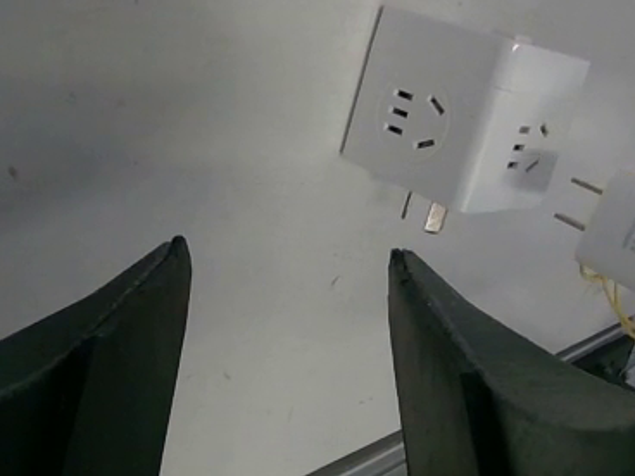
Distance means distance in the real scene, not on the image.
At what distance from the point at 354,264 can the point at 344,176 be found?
47 millimetres

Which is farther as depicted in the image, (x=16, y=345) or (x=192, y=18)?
(x=192, y=18)

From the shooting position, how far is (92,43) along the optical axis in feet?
0.564

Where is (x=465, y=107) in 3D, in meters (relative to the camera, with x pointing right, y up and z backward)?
(0.048, 0.042, -0.217)

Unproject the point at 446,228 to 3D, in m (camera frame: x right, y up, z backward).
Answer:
(0.064, 0.005, -0.337)

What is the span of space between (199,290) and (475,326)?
5.98 inches

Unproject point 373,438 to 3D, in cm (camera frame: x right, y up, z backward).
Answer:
(3.0, -10.8, -37.7)

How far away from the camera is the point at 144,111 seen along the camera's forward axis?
7.53 inches

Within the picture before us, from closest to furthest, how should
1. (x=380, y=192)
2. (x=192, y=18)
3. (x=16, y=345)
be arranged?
(x=16, y=345) < (x=192, y=18) < (x=380, y=192)

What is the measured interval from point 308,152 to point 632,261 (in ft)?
0.372

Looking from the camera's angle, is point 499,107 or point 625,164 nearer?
point 499,107

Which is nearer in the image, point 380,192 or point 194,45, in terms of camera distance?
point 194,45

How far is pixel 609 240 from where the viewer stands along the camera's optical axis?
19.8 centimetres

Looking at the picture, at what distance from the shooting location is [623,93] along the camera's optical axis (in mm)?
422

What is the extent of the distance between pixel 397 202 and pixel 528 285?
0.591 feet

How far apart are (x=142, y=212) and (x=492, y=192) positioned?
0.116m

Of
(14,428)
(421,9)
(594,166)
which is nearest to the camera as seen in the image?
(14,428)

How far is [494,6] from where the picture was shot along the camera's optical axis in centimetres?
28.6

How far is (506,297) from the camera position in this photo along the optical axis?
42.2cm

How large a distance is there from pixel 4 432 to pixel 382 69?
0.657 ft

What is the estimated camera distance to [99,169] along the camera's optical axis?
190mm

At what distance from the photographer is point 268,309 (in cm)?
26.7

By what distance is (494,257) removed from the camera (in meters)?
0.387
